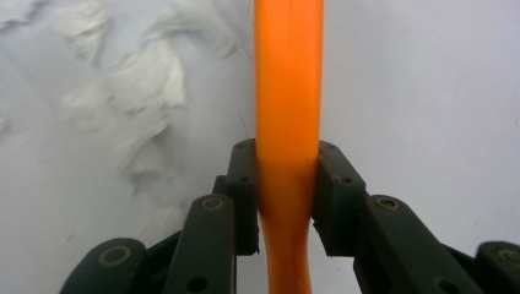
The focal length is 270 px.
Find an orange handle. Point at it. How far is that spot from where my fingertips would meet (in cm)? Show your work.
Where the fingertips would meet: at (280, 167), depth ≈ 11.2 cm
Orange handle: at (287, 18), depth ≈ 8.0 cm
Ahead = object depth - fingertip depth = 8.0 - 11.2 = -3.2 cm
Right of the fingertips ≈ 0.0 cm
Down from the fingertips ≈ -4.7 cm
Distance = sqrt(ahead^2 + right^2 + down^2) = sqrt((-3.2)^2 + 0.0^2 + (-4.7)^2) = 5.7 cm
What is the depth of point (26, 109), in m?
0.17
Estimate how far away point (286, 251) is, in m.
0.10
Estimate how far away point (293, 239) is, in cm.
9.6
